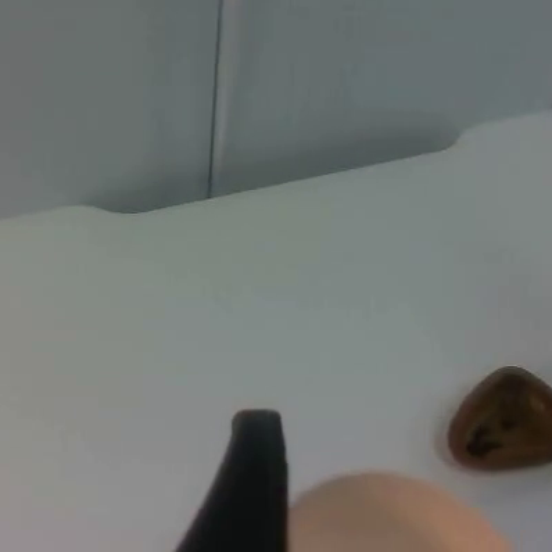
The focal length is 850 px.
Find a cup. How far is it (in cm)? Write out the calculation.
Pixel: (515, 419)
Opposite edges: (504, 367), (518, 468)
Size in pixels = sqrt((518 - 504)**2 + (468 - 367)**2) = 102 px
Physical size ~ 7.4 cm
Distance from the camera = focal length * physical size / size in pixels = 850 * 7.4 / 102 = 61.7 cm
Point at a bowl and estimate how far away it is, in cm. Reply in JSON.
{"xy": [389, 519], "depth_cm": 48.8}
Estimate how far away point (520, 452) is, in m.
0.565
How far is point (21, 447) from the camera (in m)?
0.573
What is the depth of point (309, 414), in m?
0.603
